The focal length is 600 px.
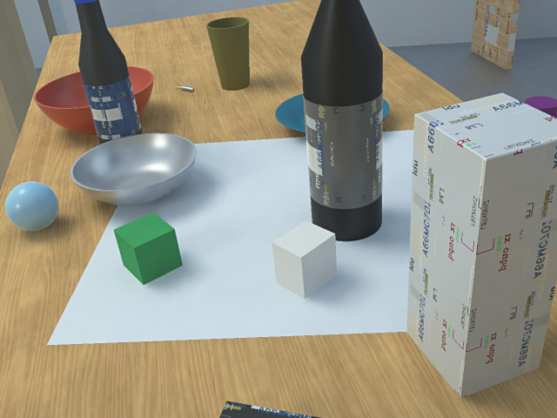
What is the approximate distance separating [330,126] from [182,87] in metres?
0.55

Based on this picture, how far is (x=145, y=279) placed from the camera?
1.926 feet

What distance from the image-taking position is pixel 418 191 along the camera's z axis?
1.374 ft

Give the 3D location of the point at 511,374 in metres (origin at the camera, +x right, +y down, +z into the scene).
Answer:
(0.175, 0.124, 0.447)

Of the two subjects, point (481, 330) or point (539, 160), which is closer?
point (539, 160)

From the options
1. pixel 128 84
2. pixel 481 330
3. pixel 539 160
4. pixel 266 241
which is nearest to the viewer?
pixel 539 160

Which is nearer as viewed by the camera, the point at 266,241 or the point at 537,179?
the point at 537,179

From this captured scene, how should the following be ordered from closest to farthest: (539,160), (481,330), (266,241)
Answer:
(539,160)
(481,330)
(266,241)

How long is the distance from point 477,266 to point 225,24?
0.77m

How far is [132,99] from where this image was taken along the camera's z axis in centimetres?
79.3

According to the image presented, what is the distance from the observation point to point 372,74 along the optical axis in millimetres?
536

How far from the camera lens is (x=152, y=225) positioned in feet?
1.96

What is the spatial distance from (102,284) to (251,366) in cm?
19.7

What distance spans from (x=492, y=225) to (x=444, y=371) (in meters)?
0.14

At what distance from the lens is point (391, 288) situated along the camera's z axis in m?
0.55

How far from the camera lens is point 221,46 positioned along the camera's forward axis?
98.3 cm

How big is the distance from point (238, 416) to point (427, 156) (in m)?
0.21

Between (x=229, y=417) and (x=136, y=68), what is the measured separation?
2.361ft

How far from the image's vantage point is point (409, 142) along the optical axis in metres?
0.80

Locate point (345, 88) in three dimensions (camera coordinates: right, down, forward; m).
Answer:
(0.059, -0.108, 0.532)

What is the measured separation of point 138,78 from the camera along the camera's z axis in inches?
38.61

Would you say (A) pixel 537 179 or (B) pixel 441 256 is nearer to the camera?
(A) pixel 537 179

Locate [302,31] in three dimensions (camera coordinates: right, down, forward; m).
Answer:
(0.052, -0.387, 1.303)
